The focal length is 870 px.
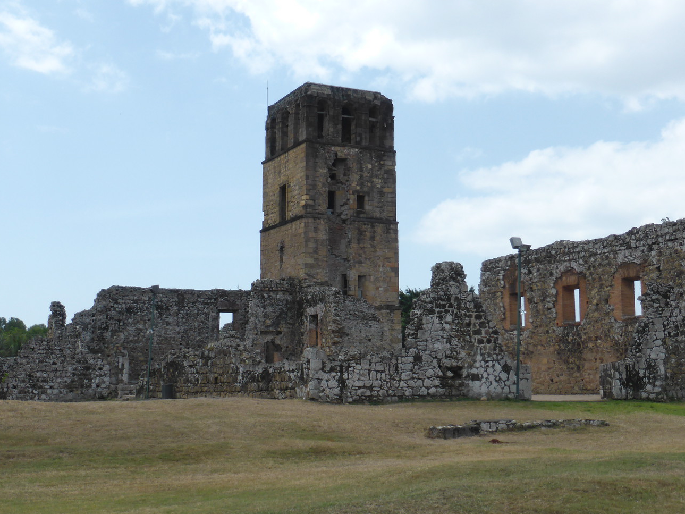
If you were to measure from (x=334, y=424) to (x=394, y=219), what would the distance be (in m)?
30.8

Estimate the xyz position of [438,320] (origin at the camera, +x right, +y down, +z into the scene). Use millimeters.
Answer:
(2105, 1384, 18895)

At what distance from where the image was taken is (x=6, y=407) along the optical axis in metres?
14.2

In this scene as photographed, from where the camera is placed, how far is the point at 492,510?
7.37 m

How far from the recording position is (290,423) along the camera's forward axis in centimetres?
1385

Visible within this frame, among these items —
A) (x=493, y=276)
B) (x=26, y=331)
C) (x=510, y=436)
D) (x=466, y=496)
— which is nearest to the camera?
(x=466, y=496)

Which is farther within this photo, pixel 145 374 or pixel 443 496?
pixel 145 374

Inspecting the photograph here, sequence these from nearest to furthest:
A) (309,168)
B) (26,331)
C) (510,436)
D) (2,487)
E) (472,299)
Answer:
(2,487) → (510,436) → (472,299) → (309,168) → (26,331)

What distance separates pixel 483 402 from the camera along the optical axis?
1785 centimetres

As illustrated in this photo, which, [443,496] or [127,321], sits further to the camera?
[127,321]

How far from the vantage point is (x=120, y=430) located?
1295 cm

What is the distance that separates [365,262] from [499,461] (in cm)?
3358

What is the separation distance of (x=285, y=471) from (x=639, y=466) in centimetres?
419

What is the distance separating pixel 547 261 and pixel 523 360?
327 cm

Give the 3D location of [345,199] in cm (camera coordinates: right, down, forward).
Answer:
(16, -292, 4367)

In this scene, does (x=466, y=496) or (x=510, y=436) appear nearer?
(x=466, y=496)

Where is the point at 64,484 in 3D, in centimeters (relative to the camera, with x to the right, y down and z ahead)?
(-323, 264, 1003)

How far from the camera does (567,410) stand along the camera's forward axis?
16917 mm

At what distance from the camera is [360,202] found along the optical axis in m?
44.2

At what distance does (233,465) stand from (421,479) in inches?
123

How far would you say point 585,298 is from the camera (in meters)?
25.0

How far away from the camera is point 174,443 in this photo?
12421mm

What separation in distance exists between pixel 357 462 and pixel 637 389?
10.1 metres
